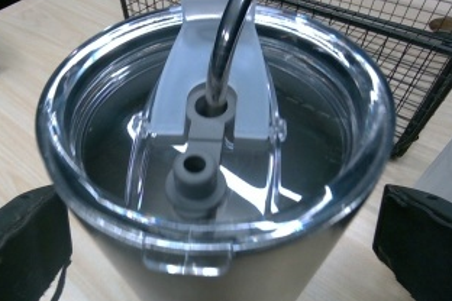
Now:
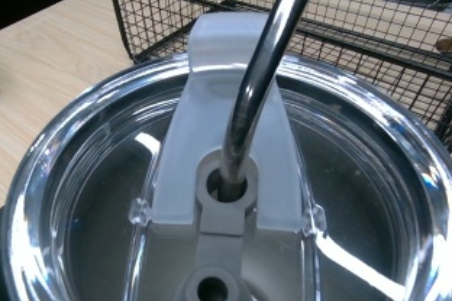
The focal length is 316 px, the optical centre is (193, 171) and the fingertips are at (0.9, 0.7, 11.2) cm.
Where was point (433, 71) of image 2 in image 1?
[413, 40]
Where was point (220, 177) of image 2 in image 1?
[205, 102]
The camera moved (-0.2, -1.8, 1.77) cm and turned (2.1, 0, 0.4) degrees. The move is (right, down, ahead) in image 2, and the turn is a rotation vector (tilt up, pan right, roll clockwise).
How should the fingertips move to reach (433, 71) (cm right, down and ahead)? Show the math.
Same point in image 1: (413, 40)
Lens distortion: small
Without the rotation = (413, 40) rotated by (-2.1, 0, -0.4) degrees = (409, 52)
Disparity in x = 409 - 433 = -24 px
Pixels from centre = 409 - 193 = 216 px
Depth = (focal length × move right - pixels from centre × move ahead) / disparity = (316 × (-0.2) - 216 × 1.77) / (-24) = (-63.2 - 382.32) / (-24) = -445.52 / (-24) = 18.6 cm
Right of the camera ≈ 14.3 cm
Down from the camera ≈ -5.9 cm
Offset = (right, down, depth) - fingertips = (14.3, -5.9, 18.6) - (0.9, 0.7, 11.2) = (13.4, -6.6, 7.4) cm
Is that point where the fingertips would close? no
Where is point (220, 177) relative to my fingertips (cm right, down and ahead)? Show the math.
Same point in image 1: (205, 102)
Lens distortion: small
Without the rotation = (205, 102) rotated by (-2.1, 0, -0.4) degrees = (204, 114)
Disparity in y = 114 - 177 = -63 px
Pixels from centre = 114 - 171 = -57 px
Depth = (focal length × move down - pixels from centre × move ahead) / disparity = (316 × (-1.8) - (-57) × 1.77) / (-63) = (-568.8 - (-100.89)) / (-63) = -467.91 / (-63) = 7.4 cm
Right of the camera = (x - centre x) × depth / focal length = (220 - 193) × 7.4 / 316 = 0.6 cm
Down from the camera = (y - centre y) × depth / focal length = (177 - 171) × 7.4 / 316 = 0.1 cm
Offset = (right, down, depth) - fingertips = (0.6, 0.1, 7.4) - (0.9, 0.7, 11.2) = (-0.3, -0.6, -3.8) cm
Is that point where the fingertips would close? maybe
